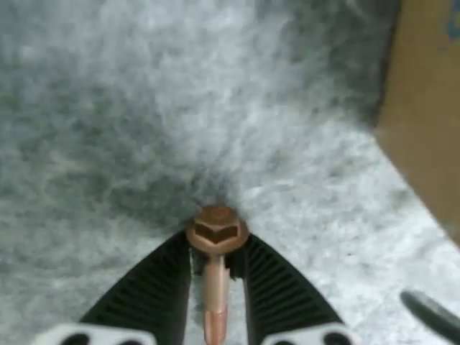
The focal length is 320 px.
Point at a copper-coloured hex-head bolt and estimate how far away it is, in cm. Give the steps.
Pixel: (218, 233)
Opposite edges: (197, 216), (239, 247)
Size in the image = √((239 - 197)² + (247 - 216)²) = 52 px
Actual size ≈ 1.7 cm
Distance = focal length × actual size / size in the image = 320 × 1.7 / 52 = 10.5 cm
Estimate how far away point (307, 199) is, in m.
0.11
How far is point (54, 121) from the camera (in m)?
0.09
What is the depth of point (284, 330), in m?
0.08
